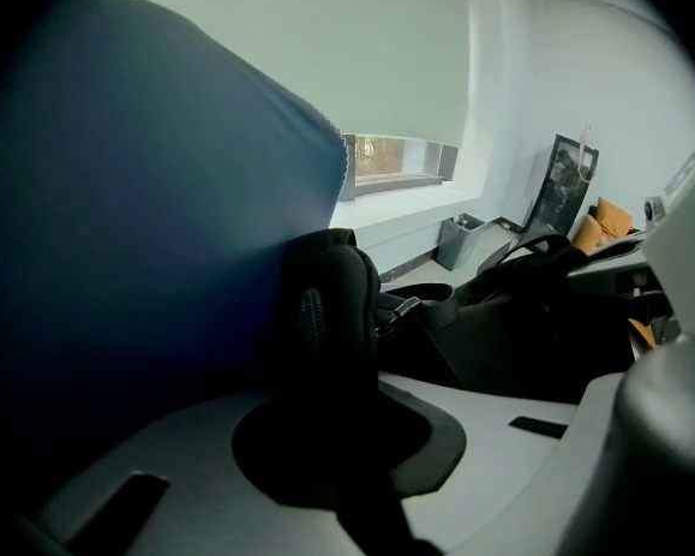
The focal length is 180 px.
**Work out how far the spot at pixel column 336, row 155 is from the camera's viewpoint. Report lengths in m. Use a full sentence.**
Measured from the camera, the spot at pixel column 336, row 155 is 0.214 meters away.

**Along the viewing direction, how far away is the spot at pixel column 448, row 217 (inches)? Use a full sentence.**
Looking through the camera, the spot at pixel column 448, row 217 is about 35.6 inches away.

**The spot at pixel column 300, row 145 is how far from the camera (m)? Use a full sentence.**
From the lens, the spot at pixel column 300, row 145 is about 0.167 meters away.

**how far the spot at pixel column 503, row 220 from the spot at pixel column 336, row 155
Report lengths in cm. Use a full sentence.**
Between the spot at pixel column 503, row 220 and the spot at pixel column 336, row 155, the distance is 217.8 centimeters.

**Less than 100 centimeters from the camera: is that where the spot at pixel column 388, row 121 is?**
yes

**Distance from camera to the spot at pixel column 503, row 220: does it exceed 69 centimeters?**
yes

